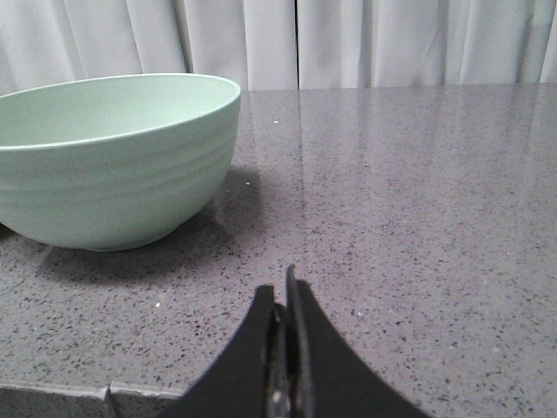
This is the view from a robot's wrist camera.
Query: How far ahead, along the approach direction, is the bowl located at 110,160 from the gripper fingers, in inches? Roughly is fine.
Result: 5
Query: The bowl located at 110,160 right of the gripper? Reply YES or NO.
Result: NO
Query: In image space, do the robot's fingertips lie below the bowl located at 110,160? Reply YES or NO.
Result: YES
